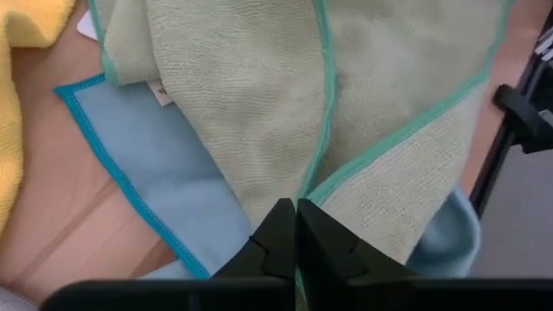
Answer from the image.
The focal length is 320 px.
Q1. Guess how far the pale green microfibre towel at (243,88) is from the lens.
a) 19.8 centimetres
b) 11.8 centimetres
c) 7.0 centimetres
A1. a) 19.8 centimetres

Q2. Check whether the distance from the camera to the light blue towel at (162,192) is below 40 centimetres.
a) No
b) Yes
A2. b) Yes

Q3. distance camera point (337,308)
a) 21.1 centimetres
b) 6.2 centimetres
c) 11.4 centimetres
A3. b) 6.2 centimetres

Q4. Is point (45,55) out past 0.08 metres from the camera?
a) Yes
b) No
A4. a) Yes

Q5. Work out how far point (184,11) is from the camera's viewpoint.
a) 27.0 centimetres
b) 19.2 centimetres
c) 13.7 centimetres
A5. b) 19.2 centimetres

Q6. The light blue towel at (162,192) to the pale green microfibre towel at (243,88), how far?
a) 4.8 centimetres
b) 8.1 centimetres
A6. b) 8.1 centimetres

